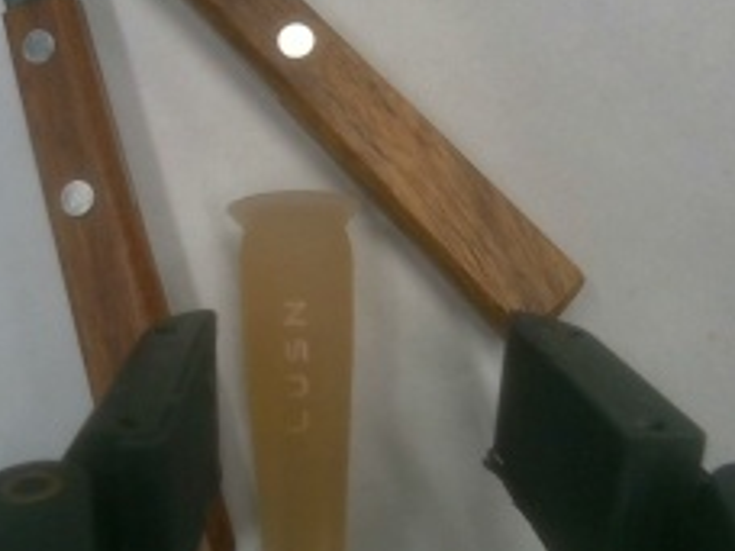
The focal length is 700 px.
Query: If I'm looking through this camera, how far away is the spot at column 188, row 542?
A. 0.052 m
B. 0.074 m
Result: B. 0.074 m
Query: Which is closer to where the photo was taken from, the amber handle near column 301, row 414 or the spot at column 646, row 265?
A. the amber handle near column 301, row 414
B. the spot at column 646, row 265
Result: A. the amber handle near column 301, row 414
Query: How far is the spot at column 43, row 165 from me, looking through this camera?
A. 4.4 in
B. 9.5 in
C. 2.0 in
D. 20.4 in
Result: A. 4.4 in
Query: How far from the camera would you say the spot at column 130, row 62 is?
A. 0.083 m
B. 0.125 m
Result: B. 0.125 m
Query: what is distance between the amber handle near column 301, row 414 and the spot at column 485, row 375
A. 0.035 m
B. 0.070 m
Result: A. 0.035 m
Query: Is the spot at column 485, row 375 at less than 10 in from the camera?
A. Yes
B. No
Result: A. Yes
